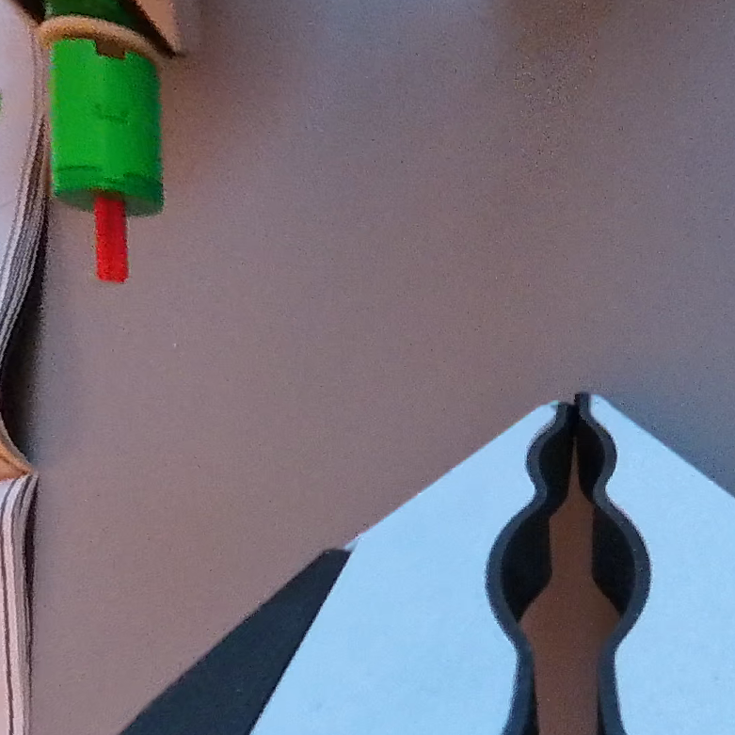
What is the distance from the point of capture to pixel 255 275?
22.8 centimetres

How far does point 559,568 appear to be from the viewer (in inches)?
5.70

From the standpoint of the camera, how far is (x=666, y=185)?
0.15 meters

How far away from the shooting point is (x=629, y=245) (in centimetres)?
15.0

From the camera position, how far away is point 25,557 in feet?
0.92

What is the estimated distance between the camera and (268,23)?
0.24 m

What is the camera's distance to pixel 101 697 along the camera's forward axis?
0.785ft
